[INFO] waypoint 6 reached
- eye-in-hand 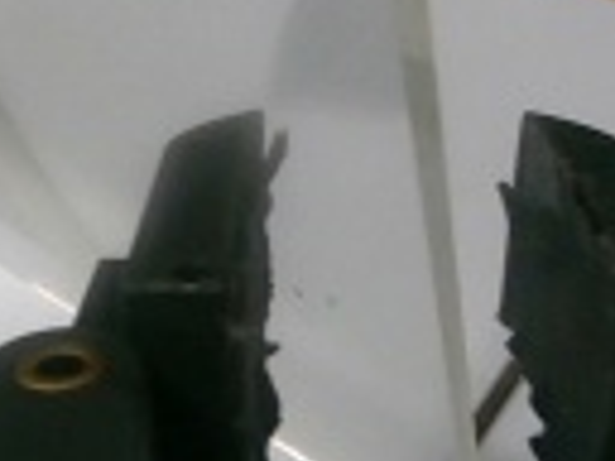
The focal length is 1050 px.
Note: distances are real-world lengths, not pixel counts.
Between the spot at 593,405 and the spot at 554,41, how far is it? 325 mm
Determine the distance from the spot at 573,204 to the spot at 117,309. 39 mm
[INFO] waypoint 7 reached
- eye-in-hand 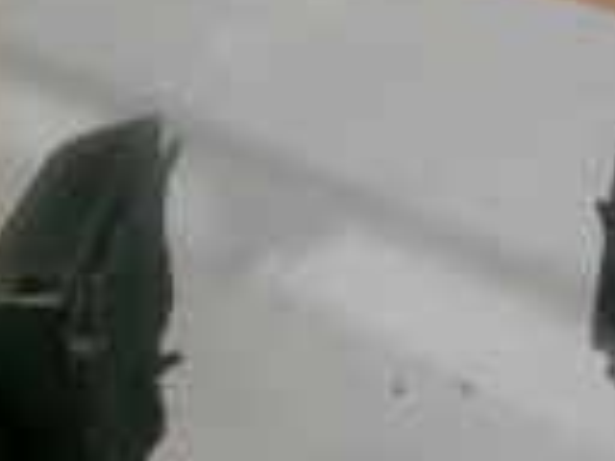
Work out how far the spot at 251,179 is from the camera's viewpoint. 92 mm
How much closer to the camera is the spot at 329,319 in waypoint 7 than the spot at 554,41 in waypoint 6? 293 mm
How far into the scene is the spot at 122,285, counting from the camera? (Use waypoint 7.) 84 mm
